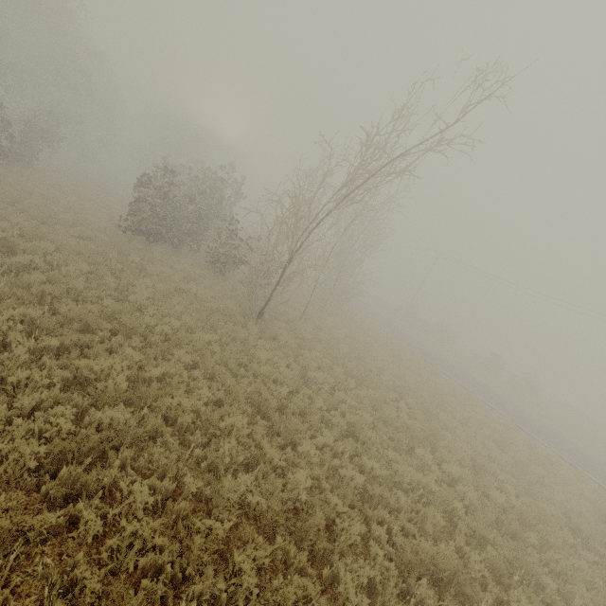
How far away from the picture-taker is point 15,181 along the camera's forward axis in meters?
18.8

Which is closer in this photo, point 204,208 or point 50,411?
point 50,411

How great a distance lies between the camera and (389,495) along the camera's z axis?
6.59m

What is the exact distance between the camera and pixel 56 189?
21844 mm

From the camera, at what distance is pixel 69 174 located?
31.6 meters

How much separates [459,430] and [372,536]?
870cm

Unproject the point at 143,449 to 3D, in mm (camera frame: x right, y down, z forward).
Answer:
(-2966, 2720, 5633)

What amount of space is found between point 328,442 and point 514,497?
7.60 meters

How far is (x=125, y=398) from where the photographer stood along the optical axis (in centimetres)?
651

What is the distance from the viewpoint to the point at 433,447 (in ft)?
36.6

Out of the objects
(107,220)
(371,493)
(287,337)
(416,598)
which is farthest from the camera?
(107,220)

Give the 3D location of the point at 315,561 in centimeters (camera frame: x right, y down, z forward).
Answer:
(22, 438, 512)

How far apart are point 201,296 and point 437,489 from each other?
11.4 m

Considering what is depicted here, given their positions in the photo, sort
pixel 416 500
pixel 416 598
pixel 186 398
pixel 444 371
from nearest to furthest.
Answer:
pixel 416 598
pixel 186 398
pixel 416 500
pixel 444 371

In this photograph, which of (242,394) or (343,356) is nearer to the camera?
(242,394)

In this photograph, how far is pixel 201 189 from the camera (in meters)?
22.6

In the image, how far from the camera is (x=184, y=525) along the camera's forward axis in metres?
4.71

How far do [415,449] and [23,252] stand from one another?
15233 millimetres

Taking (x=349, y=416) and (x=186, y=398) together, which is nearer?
(x=186, y=398)

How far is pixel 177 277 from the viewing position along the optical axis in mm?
15180

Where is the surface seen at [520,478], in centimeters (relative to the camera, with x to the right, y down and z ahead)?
(796, 644, 1110)

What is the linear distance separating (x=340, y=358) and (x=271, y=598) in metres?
11.7

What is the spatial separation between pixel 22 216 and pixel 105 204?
526 inches
